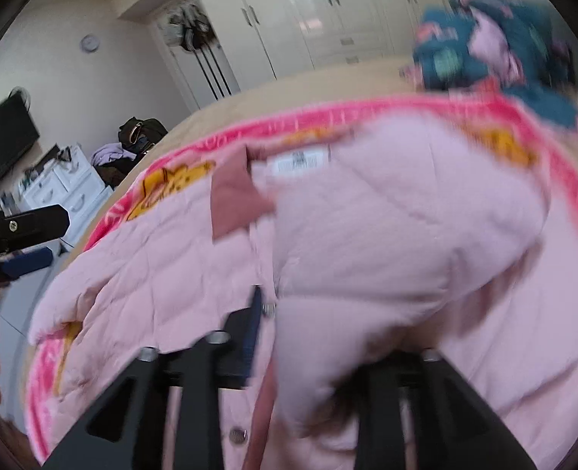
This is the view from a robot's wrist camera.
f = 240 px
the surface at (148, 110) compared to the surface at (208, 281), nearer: surface at (208, 281)
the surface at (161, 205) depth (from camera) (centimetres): 33.4
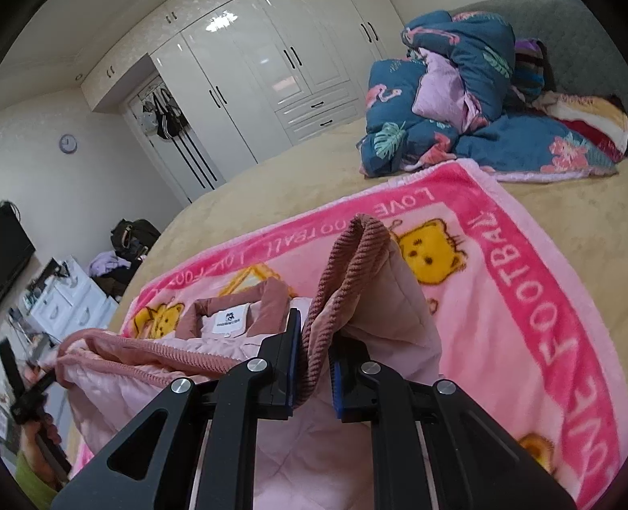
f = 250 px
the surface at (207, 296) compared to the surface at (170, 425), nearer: surface at (170, 425)
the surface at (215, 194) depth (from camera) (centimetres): 139.4
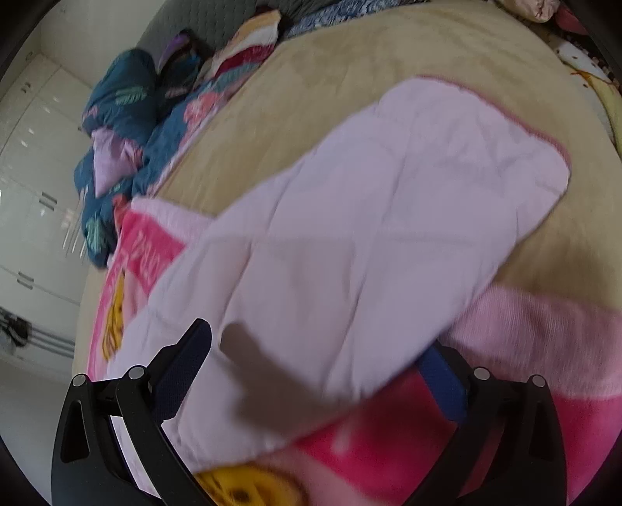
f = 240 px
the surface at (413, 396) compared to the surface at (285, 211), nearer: surface at (413, 396)
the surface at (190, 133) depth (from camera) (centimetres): 45.2
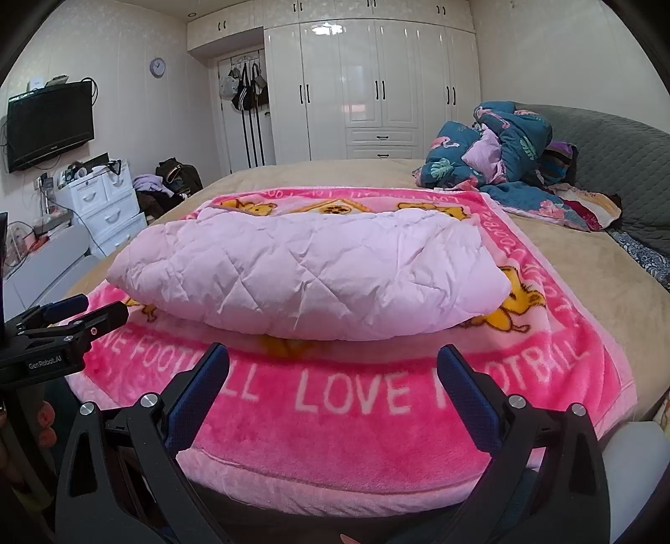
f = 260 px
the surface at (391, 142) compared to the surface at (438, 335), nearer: surface at (438, 335)
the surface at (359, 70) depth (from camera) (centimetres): 209.4
